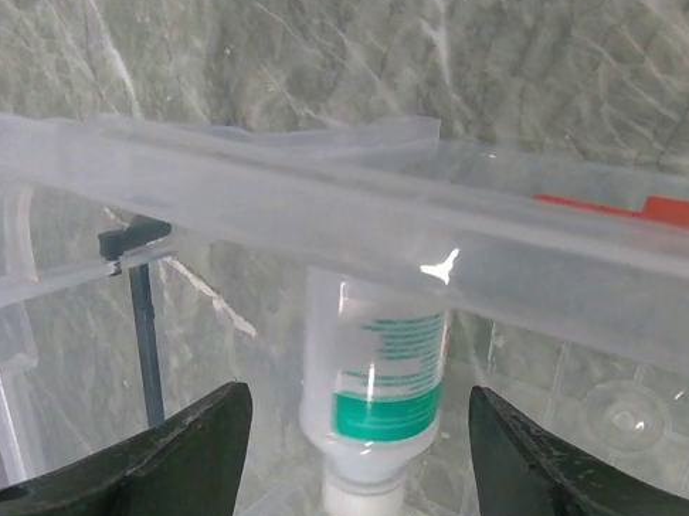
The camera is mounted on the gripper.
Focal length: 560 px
Report the depth value at the white bottle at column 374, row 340. Use metres. Tell me briefly. -> I'd estimate 0.156 meters.
Sighting down the gripper, is the white bottle within 0.02 meters of that line? Write 1 for yes and 0 for no. -> 1
